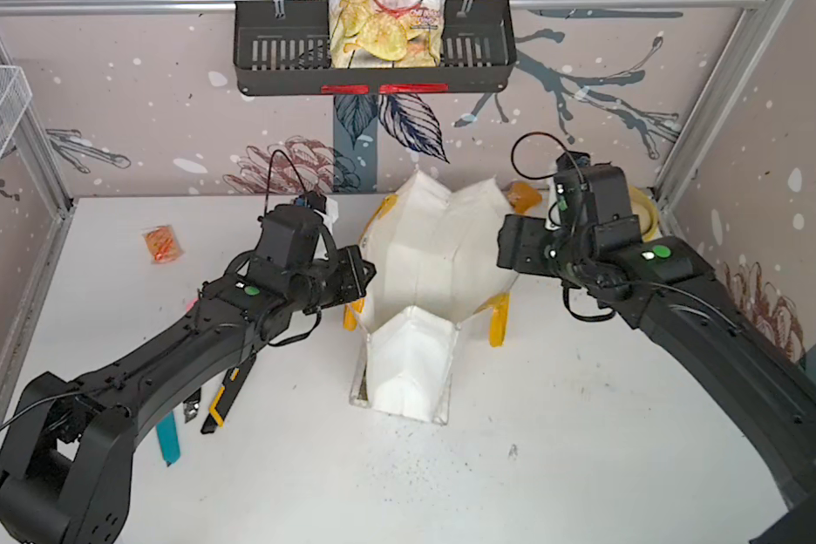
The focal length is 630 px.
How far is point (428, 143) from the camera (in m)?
1.21
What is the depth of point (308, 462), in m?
0.90
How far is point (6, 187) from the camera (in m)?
1.09
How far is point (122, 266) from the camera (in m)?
1.14
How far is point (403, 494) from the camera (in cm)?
86.8
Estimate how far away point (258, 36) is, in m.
0.96
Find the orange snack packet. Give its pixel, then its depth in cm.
(163, 245), 113.4 cm
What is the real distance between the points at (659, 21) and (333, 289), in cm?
72.5
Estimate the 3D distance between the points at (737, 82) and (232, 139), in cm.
87.1
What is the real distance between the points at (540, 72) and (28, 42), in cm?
86.4
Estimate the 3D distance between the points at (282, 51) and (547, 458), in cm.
70.9
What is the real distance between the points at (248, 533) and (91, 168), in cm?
74.4
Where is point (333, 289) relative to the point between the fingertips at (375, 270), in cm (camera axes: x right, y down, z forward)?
-5.8, 1.8, -10.6
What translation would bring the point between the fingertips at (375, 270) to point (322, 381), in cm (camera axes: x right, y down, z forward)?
-7.4, 17.4, 10.9
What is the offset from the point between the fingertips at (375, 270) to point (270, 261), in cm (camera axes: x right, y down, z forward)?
-12.5, -1.7, -18.7
